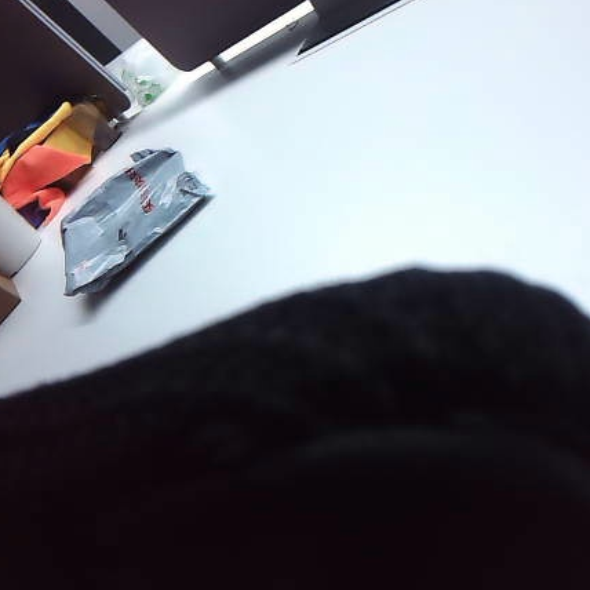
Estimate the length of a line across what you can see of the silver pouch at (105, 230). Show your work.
Actual size ≈ 21.5 cm
Edge pixels: (63, 266), (183, 165)
Size in the image = √((183 − 63)² + (266 − 165)²) = 157 px
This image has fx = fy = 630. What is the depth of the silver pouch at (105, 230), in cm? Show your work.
Distance from the camera = focal length × actual size ÷ size in the image = 630 × 21.5 ÷ 157 = 86.3 cm
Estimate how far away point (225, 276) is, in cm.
63.1
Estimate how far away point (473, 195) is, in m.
0.457
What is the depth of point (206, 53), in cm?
126.5
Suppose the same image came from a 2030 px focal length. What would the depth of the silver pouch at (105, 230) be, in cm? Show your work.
Distance from the camera = focal length × actual size ÷ size in the image = 2030 × 21.5 ÷ 157 = 278.0 cm
